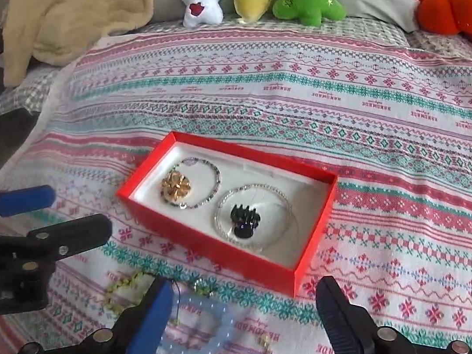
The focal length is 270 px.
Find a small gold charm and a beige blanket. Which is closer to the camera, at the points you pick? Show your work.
Small gold charm: pixel (174, 185), depth ≈ 24.9 cm
Beige blanket: pixel (98, 3), depth ≈ 58.9 cm
Comparison: 24.9 < 58.9
Closer: small gold charm
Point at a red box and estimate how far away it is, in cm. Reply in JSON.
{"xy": [276, 276], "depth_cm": 18.8}
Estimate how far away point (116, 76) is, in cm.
46.8
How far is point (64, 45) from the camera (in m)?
0.65
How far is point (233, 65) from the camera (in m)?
0.40
